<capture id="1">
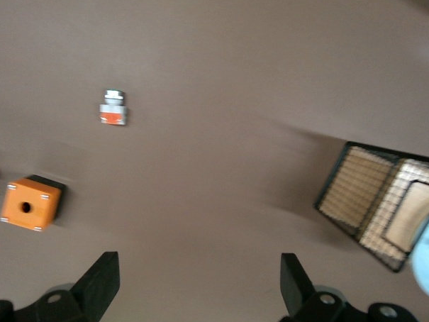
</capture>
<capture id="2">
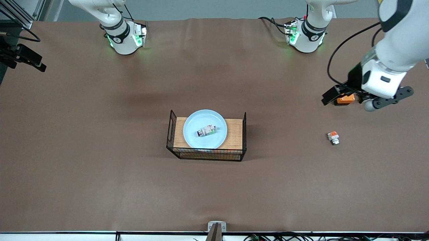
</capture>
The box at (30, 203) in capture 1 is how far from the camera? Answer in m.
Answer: 0.491 m
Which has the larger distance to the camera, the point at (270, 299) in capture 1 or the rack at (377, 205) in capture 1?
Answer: the point at (270, 299) in capture 1
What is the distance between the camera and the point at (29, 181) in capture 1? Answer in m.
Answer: 0.509 m
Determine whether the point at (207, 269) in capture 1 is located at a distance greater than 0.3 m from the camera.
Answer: yes
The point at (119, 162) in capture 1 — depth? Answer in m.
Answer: 0.549 m
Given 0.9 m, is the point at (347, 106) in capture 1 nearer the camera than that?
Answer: yes
